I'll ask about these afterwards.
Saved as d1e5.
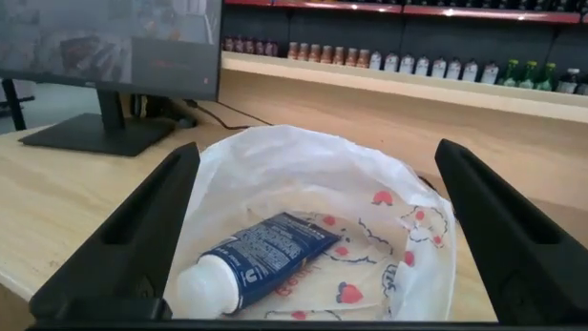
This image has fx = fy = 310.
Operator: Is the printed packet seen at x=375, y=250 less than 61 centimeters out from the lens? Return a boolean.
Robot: true
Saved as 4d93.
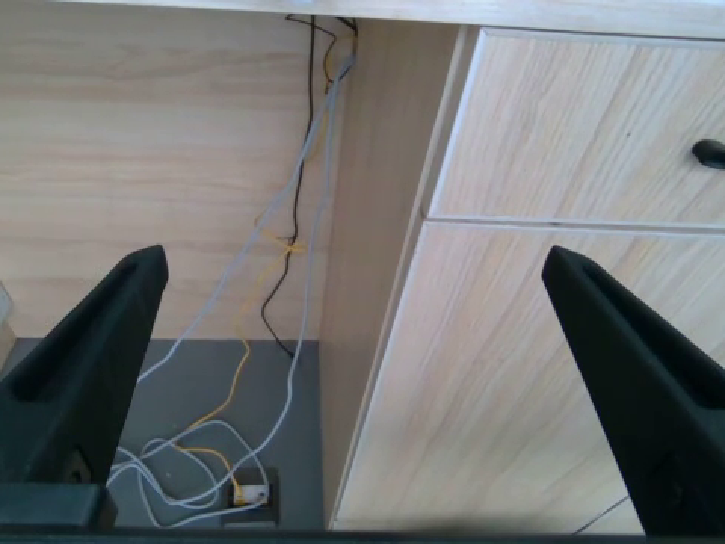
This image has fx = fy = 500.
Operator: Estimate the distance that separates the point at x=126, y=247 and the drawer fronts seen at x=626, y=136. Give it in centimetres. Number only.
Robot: 90.7
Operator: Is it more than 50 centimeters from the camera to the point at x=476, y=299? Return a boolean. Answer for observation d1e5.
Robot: false
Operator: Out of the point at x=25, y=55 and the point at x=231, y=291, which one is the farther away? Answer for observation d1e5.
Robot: point at x=25, y=55
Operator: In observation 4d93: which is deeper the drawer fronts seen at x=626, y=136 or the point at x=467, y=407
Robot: point at x=467, y=407
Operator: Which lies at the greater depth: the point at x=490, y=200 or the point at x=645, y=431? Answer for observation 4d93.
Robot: point at x=490, y=200
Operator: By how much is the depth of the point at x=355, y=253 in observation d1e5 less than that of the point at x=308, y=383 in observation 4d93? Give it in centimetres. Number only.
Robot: 75.9
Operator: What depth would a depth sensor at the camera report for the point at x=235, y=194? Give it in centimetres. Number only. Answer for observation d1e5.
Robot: 32.9
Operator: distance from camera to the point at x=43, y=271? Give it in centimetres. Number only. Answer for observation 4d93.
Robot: 100.1
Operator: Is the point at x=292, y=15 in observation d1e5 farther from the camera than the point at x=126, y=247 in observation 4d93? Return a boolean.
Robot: true
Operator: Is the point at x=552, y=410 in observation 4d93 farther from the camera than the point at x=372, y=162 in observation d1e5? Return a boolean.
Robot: true
